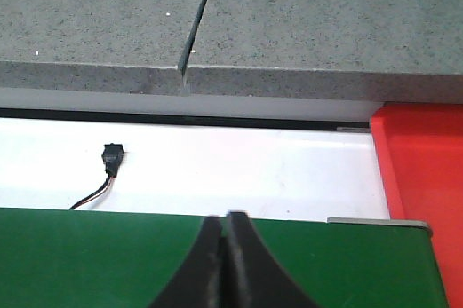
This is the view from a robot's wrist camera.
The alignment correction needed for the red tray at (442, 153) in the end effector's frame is 24 cm right and 12 cm down.
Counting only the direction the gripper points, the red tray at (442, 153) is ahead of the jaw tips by 35 cm.
